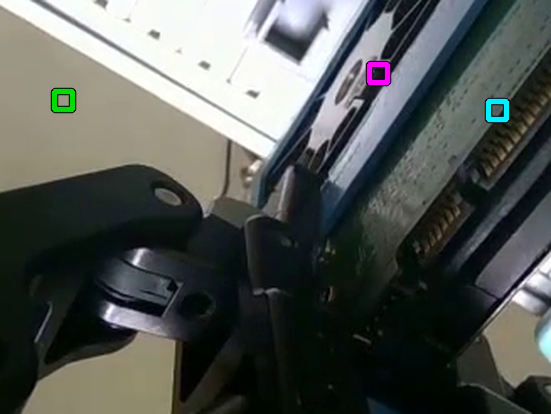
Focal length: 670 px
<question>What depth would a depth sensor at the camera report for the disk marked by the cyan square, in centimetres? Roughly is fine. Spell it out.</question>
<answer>ten centimetres</answer>
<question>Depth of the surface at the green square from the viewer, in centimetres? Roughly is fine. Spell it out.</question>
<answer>one hundred thirty-six centimetres</answer>
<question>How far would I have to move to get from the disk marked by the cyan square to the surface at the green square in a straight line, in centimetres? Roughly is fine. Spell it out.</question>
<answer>one hundred thirty-five centimetres</answer>
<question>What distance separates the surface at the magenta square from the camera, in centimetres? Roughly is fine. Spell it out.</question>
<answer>fifteen centimetres</answer>
